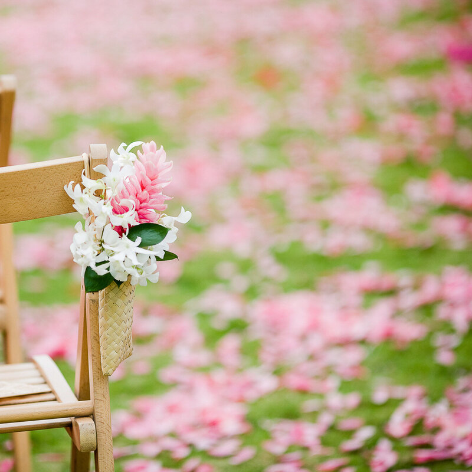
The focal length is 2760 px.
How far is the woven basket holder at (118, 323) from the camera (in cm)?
359.3
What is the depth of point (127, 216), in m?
3.546
